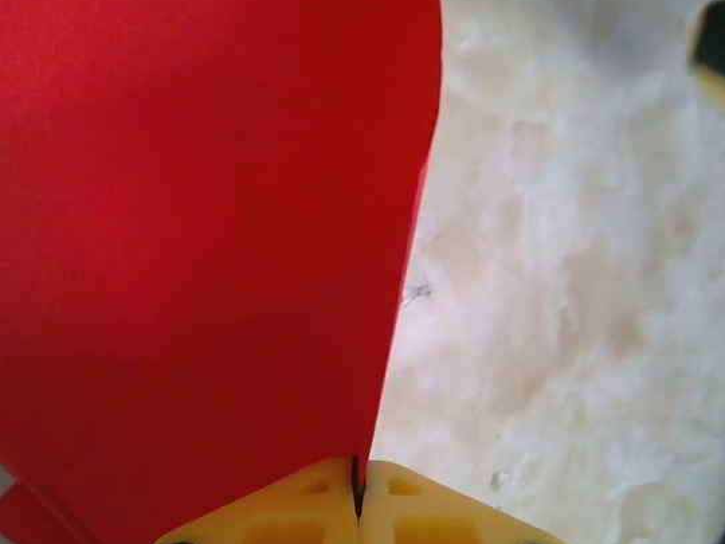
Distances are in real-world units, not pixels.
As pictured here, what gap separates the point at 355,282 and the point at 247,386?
0.115ft

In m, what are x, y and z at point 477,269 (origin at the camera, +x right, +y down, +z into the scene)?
(0.033, -0.001, 0.153)

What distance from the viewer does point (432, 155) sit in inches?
5.56

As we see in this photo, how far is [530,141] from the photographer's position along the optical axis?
0.549 ft

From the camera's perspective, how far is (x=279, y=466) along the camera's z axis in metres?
0.11

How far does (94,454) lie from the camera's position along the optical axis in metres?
0.09

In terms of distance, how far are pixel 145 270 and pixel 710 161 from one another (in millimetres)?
266

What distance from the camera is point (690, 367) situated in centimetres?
24.8

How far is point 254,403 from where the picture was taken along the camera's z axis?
0.11 m

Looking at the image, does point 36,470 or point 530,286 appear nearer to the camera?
point 36,470

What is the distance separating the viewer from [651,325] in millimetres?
222

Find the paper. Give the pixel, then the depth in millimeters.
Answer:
(176, 238), 99 millimeters

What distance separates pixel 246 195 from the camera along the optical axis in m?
0.11

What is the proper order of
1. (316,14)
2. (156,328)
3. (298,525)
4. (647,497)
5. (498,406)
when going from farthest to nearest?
(647,497)
(498,406)
(316,14)
(156,328)
(298,525)

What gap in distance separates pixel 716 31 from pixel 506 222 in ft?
0.22

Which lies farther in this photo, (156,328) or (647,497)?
(647,497)

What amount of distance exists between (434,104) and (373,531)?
109 mm

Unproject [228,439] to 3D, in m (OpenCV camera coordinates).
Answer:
(-0.027, 0.034, 0.105)
